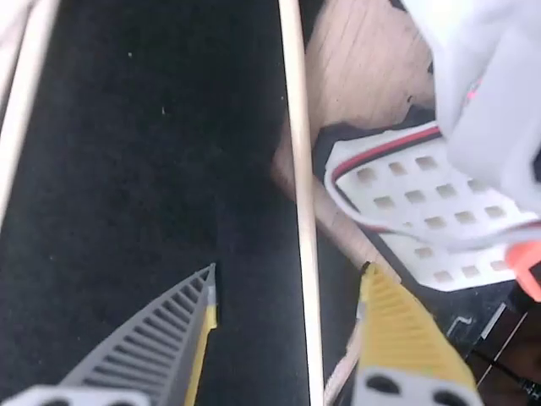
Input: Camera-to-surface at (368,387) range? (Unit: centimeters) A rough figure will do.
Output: The camera depth at the surface at (368,387) is 7 cm.
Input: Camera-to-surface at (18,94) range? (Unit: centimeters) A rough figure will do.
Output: The camera depth at the surface at (18,94) is 13 cm.
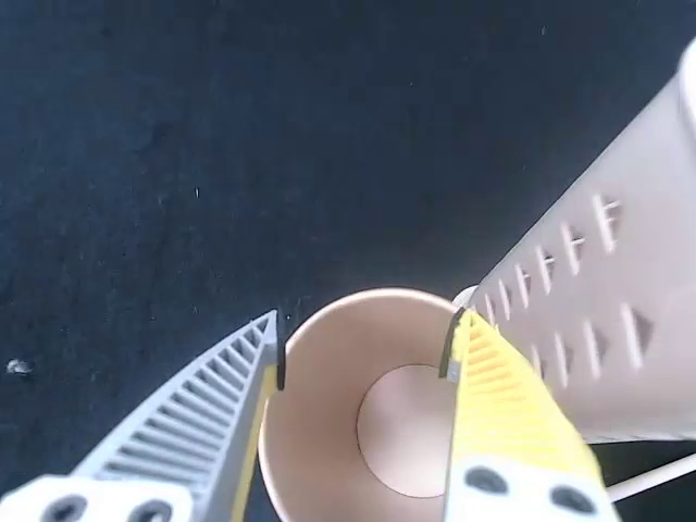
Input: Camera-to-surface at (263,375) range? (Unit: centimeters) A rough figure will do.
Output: The camera depth at the surface at (263,375) is 11 cm.
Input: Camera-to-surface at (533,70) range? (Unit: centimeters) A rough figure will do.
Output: The camera depth at the surface at (533,70) is 30 cm.
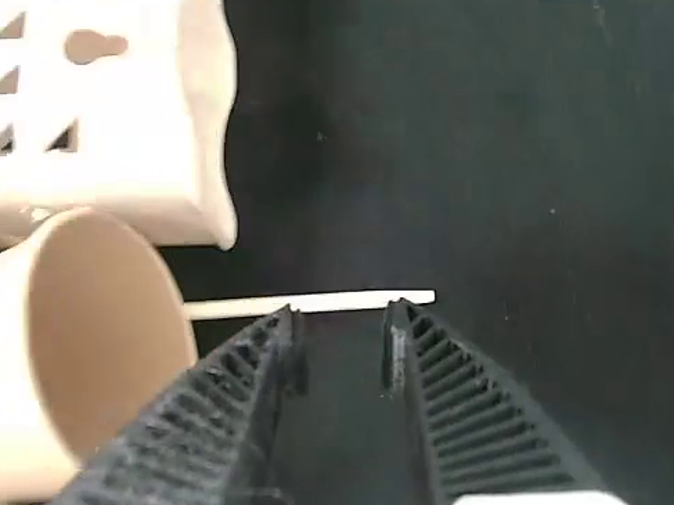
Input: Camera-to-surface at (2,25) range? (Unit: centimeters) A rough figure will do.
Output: The camera depth at the surface at (2,25) is 18 cm.
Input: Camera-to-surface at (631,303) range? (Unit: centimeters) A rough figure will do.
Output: The camera depth at the surface at (631,303) is 22 cm.
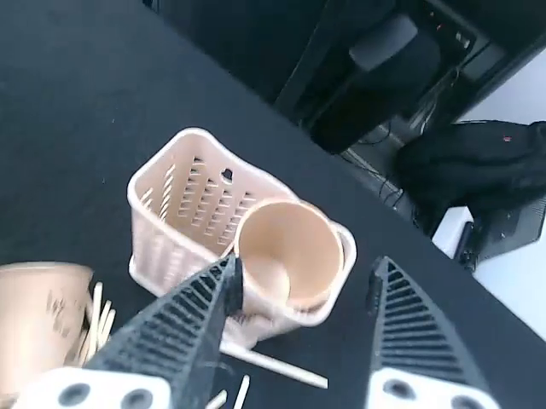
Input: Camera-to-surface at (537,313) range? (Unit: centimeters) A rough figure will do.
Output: The camera depth at the surface at (537,313) is 78 cm.
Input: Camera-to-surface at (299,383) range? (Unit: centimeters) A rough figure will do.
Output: The camera depth at the surface at (299,383) is 37 cm.
